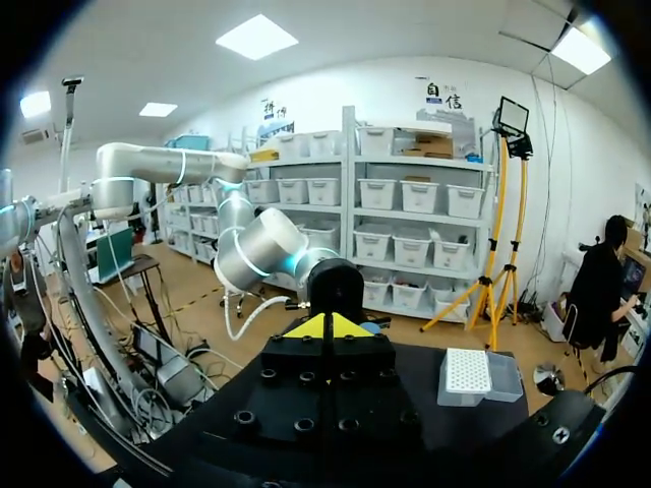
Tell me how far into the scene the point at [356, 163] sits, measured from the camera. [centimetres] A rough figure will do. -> 163 centimetres
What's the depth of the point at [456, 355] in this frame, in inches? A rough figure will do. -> 14 inches
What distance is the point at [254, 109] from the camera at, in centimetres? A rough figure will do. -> 246 centimetres
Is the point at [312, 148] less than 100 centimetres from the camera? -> no
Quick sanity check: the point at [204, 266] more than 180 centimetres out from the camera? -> yes
